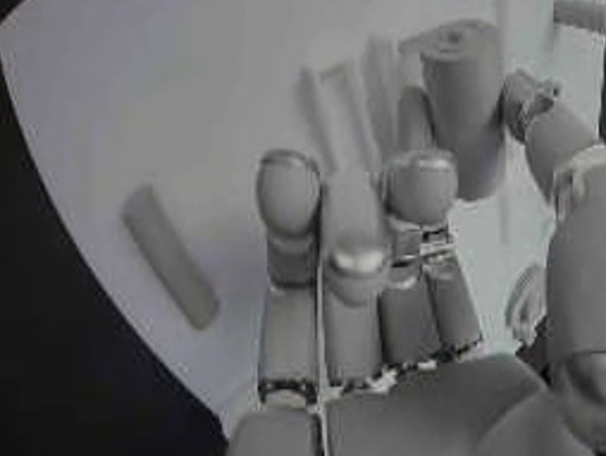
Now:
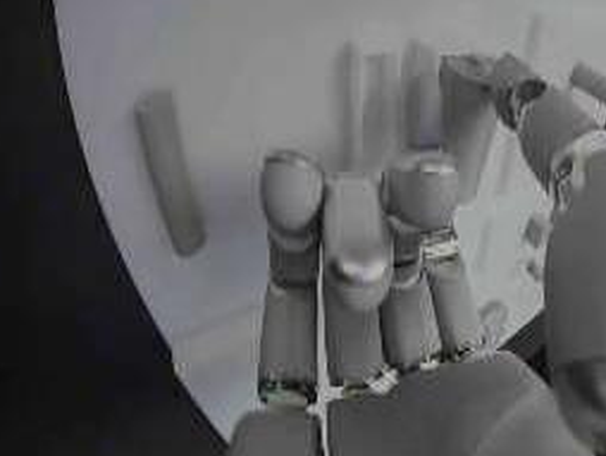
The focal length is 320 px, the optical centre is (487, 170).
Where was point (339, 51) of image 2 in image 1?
[302, 78]
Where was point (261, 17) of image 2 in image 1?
[217, 78]
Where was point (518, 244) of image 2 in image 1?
[543, 202]
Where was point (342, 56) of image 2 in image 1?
[306, 81]
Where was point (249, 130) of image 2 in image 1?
[236, 187]
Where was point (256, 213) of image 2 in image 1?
[265, 263]
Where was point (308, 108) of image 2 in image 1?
[287, 145]
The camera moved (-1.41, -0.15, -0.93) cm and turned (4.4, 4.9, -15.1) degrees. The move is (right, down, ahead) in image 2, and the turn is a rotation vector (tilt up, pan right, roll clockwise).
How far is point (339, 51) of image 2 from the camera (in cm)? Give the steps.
In image 1: (302, 78)
Lens distortion: too large to triangulate
Depth by eye ~ 12.1 cm
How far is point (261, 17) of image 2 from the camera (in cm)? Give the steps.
In image 1: (217, 78)
Lens distortion: too large to triangulate
Depth by eye ~ 9.4 cm
